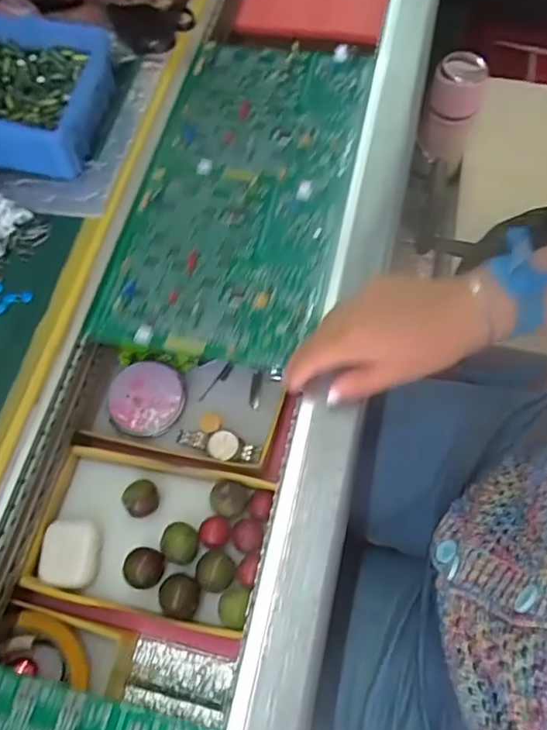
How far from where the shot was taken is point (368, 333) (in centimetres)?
37.5

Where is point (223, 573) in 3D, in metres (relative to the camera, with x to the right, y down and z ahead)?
(-0.039, 0.162, 0.438)

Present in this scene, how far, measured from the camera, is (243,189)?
509mm

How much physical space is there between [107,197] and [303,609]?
37.3 centimetres

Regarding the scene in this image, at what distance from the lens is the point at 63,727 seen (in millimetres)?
347

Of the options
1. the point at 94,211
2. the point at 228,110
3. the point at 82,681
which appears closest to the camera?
the point at 82,681

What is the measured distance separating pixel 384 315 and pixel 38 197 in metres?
0.345

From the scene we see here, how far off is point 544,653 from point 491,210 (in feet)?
2.153

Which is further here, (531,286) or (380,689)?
(380,689)

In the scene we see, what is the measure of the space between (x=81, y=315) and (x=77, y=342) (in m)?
0.024

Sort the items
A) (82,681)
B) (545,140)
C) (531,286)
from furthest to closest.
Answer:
(545,140) > (82,681) > (531,286)

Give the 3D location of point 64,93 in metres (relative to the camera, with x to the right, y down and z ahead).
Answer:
(-0.180, -0.234, 0.480)

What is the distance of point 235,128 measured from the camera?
1.782 ft

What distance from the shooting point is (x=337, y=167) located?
0.519 m

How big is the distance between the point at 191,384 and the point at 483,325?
0.267m

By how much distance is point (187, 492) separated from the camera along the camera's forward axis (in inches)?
18.78

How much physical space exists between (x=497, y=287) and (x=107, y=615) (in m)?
0.375

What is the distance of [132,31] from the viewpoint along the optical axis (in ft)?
1.870

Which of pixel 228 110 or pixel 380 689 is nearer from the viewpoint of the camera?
pixel 380 689

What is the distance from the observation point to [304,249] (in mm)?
477

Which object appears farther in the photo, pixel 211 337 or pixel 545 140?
pixel 545 140

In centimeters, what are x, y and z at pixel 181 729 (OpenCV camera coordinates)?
(-5.7, 22.4, 34.7)

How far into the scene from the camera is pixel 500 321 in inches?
14.28
